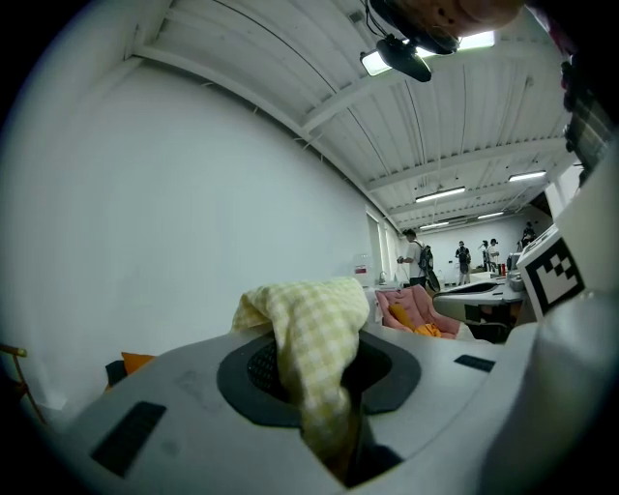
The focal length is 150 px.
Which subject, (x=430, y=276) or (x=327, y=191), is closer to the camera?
(x=327, y=191)

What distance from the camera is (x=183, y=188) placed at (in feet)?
2.139

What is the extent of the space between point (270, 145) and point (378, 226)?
349.2 centimetres

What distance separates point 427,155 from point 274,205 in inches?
97.46

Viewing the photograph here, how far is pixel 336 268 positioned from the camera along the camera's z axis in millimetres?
1696

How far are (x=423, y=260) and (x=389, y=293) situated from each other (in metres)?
1.488

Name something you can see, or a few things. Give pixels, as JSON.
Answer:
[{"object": "cloth", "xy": [311, 352]}]

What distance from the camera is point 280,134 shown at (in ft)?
4.300

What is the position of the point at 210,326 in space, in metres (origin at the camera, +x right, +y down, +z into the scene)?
(-0.564, 0.446, 0.667)

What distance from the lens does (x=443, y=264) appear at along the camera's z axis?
4.249 meters

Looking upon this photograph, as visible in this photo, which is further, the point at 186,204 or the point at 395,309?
the point at 395,309

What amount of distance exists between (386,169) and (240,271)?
265.0 cm

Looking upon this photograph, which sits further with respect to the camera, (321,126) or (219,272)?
(321,126)

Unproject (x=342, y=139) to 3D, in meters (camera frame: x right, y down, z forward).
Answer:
(0.418, -1.402, 1.621)

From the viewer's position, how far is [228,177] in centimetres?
87.6

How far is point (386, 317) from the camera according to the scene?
3.774ft

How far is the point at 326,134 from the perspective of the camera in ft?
5.076

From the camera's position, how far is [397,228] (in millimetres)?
4750
